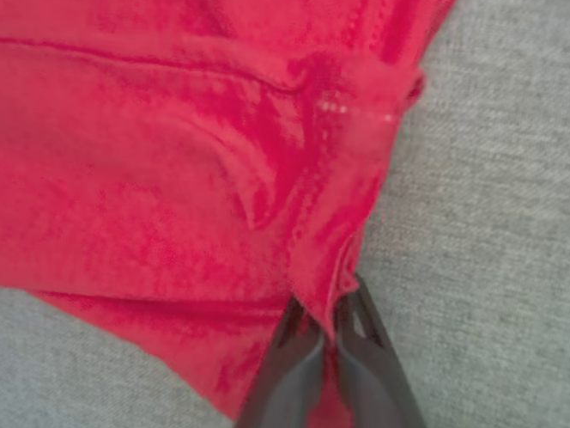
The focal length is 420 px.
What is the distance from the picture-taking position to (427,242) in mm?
91

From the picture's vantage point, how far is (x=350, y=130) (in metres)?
0.081

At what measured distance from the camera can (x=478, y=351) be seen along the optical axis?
0.089 metres

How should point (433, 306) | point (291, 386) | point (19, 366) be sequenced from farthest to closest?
1. point (19, 366)
2. point (433, 306)
3. point (291, 386)

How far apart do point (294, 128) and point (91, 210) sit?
5.7 cm

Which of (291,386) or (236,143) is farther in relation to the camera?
(236,143)

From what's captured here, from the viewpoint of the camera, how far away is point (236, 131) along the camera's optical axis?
9.4 centimetres

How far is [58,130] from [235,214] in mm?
50

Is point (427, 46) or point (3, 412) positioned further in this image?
point (3, 412)

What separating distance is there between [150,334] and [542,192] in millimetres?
97

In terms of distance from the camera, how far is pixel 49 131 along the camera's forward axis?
0.355 feet

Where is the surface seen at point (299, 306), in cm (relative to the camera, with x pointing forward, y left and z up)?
(8.9, -0.3, -2.0)

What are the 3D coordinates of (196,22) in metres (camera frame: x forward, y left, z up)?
(0.099, 0.020, 0.043)

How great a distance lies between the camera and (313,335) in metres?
0.080

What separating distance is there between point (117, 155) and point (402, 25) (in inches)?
2.76

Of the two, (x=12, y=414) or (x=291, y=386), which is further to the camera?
(x=12, y=414)

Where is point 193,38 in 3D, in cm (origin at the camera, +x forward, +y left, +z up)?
(9.6, 2.0, 3.8)

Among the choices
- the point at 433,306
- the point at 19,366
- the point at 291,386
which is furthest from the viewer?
the point at 19,366

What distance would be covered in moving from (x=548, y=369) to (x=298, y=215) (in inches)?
2.49

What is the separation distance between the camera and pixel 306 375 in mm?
72

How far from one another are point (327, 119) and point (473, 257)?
0.140ft

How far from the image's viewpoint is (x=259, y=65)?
90 millimetres

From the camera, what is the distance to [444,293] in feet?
0.296
